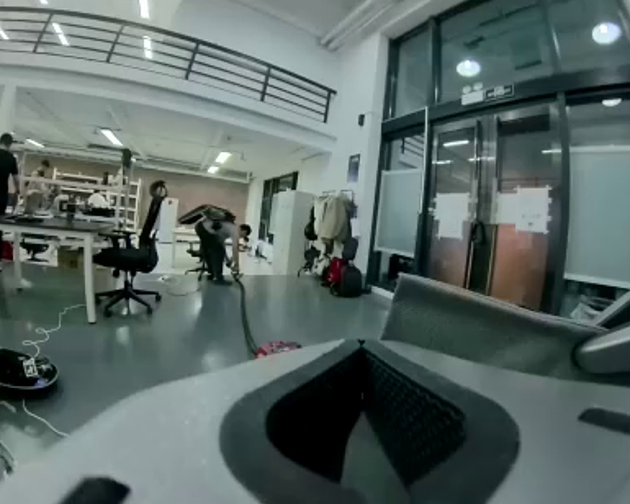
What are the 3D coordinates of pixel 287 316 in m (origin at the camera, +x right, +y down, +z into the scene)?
(-0.299, 0.682, 2.621)

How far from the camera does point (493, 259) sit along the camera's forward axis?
2.25m

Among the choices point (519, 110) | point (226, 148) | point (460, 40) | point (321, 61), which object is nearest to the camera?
point (519, 110)

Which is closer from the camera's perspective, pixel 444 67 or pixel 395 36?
pixel 444 67

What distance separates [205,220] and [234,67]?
8.971ft

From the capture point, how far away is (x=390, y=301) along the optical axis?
3.40 m

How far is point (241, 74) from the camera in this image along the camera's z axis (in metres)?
3.62

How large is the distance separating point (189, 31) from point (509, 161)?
17.078 feet

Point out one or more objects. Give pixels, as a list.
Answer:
- bag [488,324]

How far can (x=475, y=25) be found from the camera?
212.0 centimetres

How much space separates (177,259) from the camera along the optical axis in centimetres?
571.2

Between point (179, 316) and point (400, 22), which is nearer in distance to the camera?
point (179, 316)

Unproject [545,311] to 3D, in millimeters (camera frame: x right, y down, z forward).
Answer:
(2157, 654, 1739)

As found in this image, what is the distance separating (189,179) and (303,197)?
5274 mm

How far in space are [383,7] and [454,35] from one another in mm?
1353

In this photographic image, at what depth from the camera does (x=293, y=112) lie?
154.75 inches

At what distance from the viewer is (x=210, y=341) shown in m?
1.90

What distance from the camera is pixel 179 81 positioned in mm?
2972
